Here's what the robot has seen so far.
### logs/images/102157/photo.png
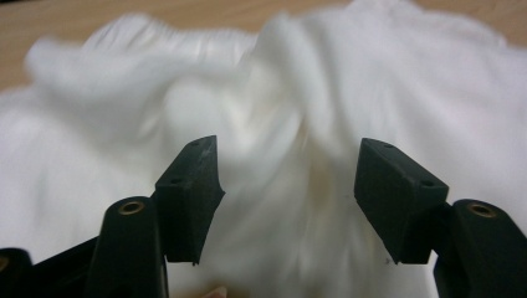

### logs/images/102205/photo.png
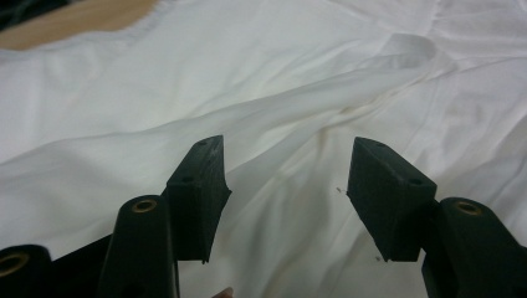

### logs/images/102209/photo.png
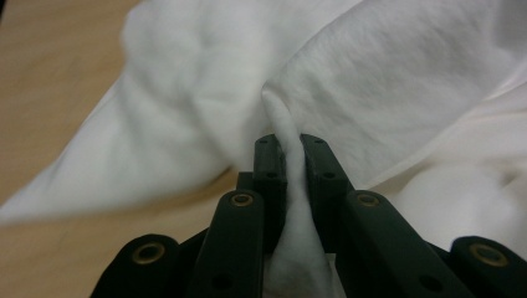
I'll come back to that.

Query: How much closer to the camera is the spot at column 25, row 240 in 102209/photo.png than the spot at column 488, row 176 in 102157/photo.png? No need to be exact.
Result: 0.05 m.
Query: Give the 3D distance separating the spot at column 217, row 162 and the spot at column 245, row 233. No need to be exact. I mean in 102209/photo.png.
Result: Around 0.10 m.
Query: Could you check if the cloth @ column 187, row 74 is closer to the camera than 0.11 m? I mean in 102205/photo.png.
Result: No.
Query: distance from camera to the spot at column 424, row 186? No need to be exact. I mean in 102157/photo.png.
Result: Around 0.07 m.
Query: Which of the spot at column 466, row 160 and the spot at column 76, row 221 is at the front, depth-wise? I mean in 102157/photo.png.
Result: The spot at column 76, row 221.
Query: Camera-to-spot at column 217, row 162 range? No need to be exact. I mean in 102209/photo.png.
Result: Around 0.16 m.
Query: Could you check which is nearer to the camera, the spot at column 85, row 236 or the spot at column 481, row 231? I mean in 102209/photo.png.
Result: The spot at column 481, row 231.
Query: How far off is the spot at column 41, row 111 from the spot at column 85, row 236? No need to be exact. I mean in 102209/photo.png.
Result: Around 0.12 m.
